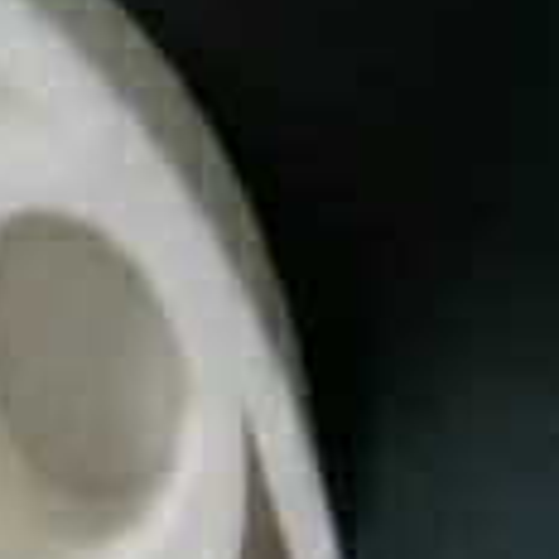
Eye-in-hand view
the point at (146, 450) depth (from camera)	10.6 cm
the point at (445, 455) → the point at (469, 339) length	0.9 cm
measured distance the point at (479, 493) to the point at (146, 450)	4.5 cm
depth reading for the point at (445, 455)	10.0 cm
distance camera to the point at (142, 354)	9.7 cm
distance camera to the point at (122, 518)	10.9 cm
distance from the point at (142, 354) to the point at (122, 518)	1.9 cm
